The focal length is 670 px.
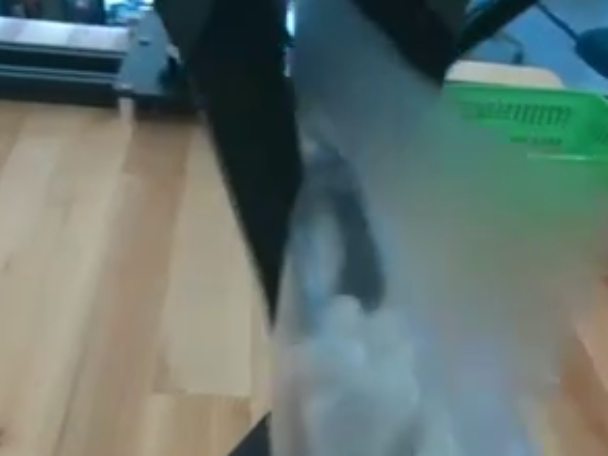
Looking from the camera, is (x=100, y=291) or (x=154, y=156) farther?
(x=154, y=156)

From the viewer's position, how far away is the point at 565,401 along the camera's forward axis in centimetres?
32.1

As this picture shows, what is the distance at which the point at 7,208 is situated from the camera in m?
0.409

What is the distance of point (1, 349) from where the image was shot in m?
0.309

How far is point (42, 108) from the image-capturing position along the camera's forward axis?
0.530 m

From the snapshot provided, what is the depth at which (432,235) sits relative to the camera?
7.4cm

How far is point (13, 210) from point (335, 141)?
0.373 meters

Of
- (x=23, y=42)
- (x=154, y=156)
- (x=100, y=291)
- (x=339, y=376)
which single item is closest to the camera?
(x=339, y=376)

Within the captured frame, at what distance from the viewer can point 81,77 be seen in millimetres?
548

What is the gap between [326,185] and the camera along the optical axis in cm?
7.9

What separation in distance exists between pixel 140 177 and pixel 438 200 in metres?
0.401

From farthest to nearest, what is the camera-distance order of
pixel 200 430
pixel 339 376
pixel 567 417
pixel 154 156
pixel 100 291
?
pixel 154 156
pixel 100 291
pixel 567 417
pixel 200 430
pixel 339 376

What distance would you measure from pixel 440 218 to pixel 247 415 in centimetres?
23.6

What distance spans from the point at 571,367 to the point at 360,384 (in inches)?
12.39

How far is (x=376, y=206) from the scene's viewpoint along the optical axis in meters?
0.076

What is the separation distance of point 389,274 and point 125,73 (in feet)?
1.661

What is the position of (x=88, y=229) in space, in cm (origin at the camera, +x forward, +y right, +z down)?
(39.9, -12.8, 0.1)

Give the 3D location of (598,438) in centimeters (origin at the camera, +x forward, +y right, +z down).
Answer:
(30.3, 13.7, 9.8)

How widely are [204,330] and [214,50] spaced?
268mm

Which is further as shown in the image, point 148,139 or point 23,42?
point 23,42

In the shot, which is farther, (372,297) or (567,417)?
(567,417)

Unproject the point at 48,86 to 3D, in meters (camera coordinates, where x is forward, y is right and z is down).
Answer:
(0.538, -0.201, -0.111)

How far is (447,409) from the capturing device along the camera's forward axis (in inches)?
2.48
